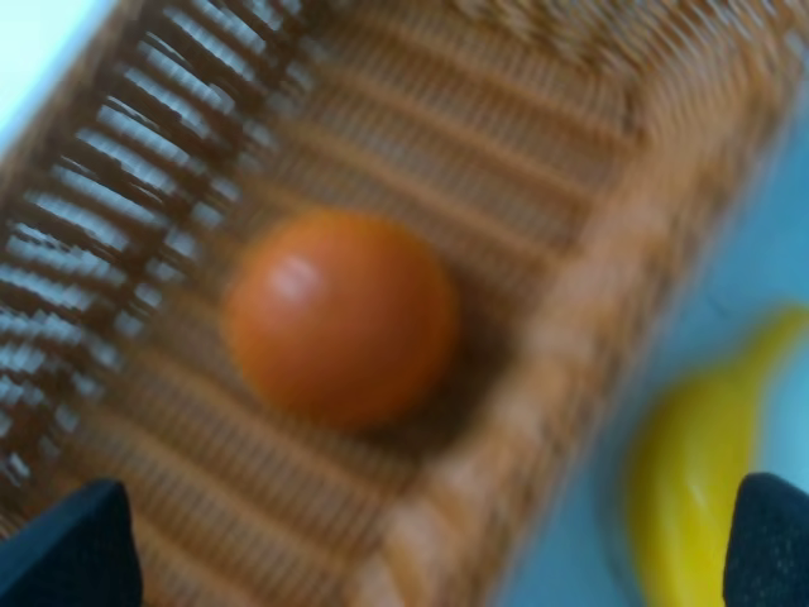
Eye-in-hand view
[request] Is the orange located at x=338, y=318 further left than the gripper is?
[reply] yes
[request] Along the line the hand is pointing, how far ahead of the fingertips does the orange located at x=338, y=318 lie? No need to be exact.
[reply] 10 cm
